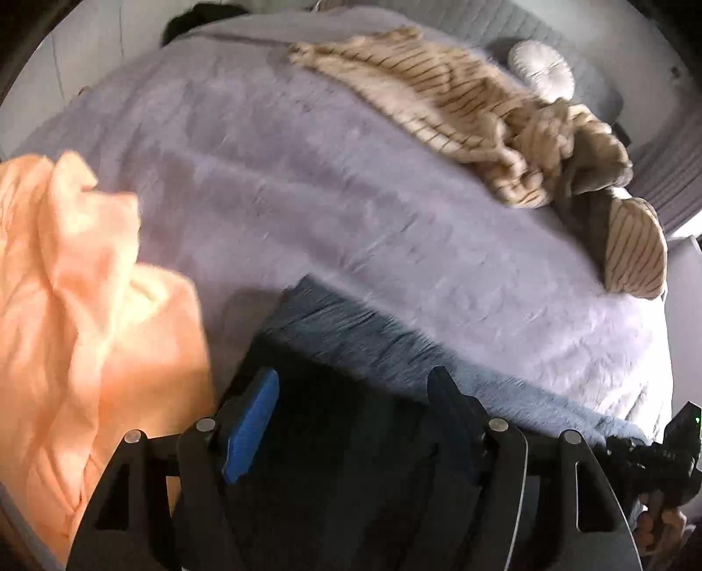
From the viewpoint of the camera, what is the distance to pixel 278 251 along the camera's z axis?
0.198 m

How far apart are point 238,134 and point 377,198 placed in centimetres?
17.5

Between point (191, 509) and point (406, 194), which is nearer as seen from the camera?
point (191, 509)

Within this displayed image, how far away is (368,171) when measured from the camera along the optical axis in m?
0.248

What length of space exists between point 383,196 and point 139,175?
0.254m

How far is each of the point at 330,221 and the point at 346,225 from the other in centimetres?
1.4

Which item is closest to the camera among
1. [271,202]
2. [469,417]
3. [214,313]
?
[469,417]

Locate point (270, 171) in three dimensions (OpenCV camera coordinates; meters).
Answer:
(-0.077, -0.121, 0.227)

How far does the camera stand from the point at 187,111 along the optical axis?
24.6 centimetres

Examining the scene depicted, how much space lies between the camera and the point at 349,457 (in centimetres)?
13.4

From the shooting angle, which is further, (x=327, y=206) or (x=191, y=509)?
(x=327, y=206)

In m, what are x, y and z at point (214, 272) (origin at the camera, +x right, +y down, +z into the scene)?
(-0.101, -0.021, 0.179)

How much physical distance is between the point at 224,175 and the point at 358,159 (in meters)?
0.133

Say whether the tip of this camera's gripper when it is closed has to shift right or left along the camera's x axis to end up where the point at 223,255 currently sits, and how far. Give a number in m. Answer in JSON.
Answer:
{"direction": "left", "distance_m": 0.097}

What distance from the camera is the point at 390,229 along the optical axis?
8.91 inches

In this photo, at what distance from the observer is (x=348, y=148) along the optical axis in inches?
10.08

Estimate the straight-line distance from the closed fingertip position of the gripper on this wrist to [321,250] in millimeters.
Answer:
109

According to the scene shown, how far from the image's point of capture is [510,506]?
1.68 inches

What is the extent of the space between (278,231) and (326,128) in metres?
0.155

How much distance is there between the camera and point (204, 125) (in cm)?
24.0

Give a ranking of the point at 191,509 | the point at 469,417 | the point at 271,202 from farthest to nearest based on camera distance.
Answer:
the point at 271,202 → the point at 469,417 → the point at 191,509

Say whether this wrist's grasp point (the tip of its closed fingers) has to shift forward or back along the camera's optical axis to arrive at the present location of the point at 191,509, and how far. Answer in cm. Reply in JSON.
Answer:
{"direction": "back", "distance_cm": 9.0}

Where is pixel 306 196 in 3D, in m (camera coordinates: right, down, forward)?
(-0.041, -0.091, 0.223)

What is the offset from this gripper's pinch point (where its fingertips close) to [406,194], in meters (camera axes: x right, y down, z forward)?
(0.051, -0.138, 0.115)

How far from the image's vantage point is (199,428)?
73mm

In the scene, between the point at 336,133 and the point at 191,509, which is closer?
the point at 191,509

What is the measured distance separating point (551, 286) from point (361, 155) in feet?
0.831
